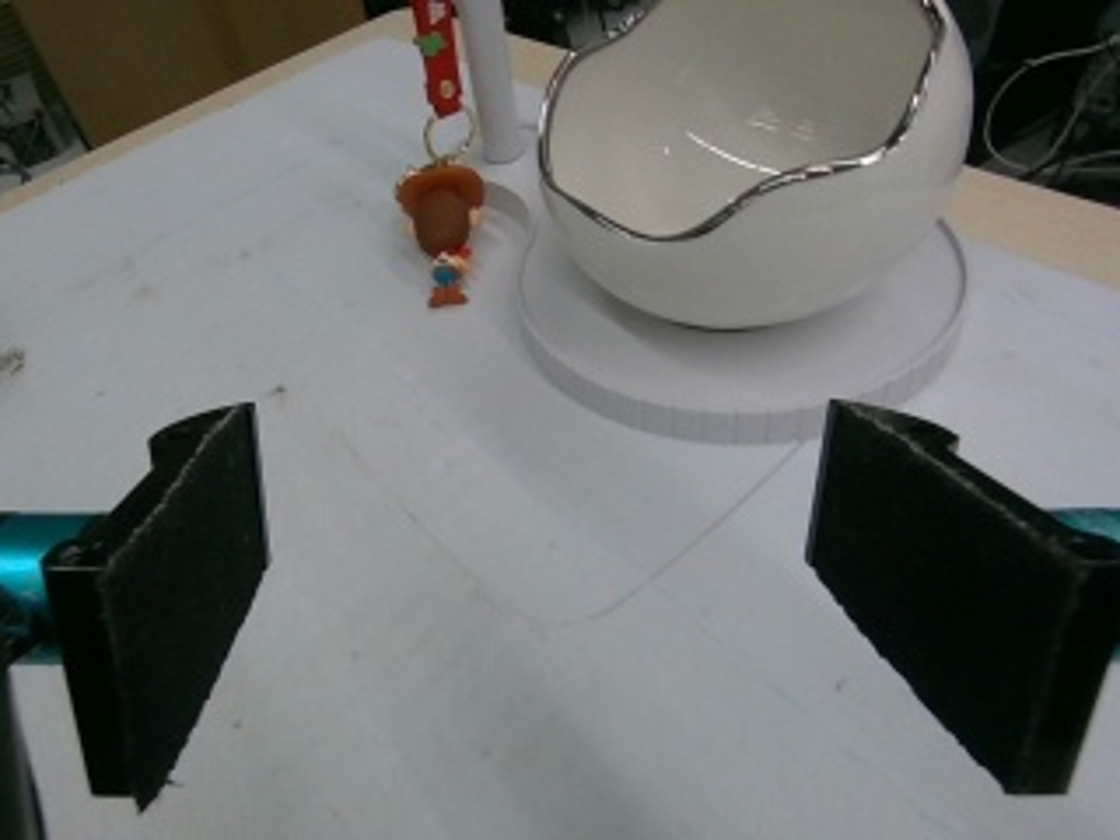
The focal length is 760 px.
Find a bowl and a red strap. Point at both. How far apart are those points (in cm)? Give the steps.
Bowl: at (754, 127), depth ~ 29.0 cm
Red strap: at (435, 43), depth ~ 33.8 cm
Offset across the image ~ 13.5 cm
Depth offset = 33.8 - 29.0 = 4.8 cm
Distance = sqrt(offset across the image**2 + depth offset**2) = sqrt(13.5**2 + 4.8**2) = 14.3 cm
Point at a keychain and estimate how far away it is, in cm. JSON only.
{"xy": [439, 190], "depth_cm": 35.1}
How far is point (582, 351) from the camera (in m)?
0.279
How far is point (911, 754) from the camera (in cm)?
18.0
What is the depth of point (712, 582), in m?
0.221
